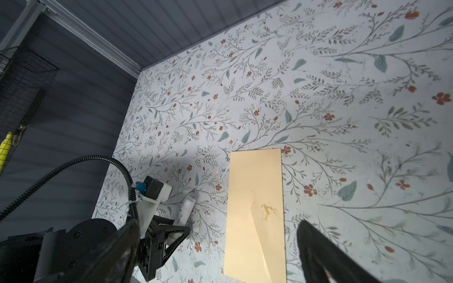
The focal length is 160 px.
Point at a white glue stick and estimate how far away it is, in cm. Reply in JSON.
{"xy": [189, 201], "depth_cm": 35.0}
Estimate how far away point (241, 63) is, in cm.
44.1
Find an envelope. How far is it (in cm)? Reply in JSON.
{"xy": [255, 260], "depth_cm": 27.2}
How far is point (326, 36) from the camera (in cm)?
33.3
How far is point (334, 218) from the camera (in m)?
0.23
